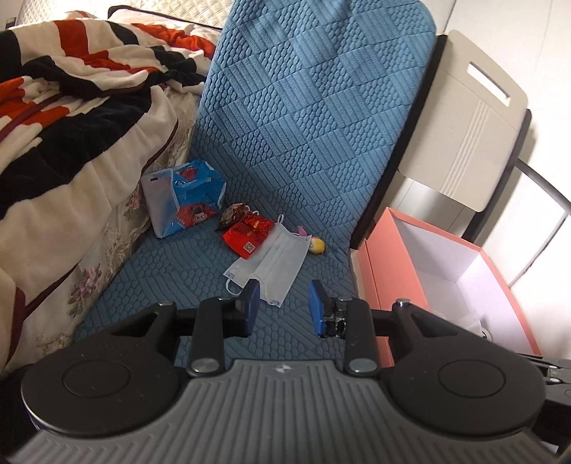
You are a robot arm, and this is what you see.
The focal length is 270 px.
What is the depth value of the pale blue face mask? Write skip for anything that's not in the picture.

About 18.5 inches

Find the pink box and give the pixel. Write skip for anything that's not in the picture.

<384, 271>

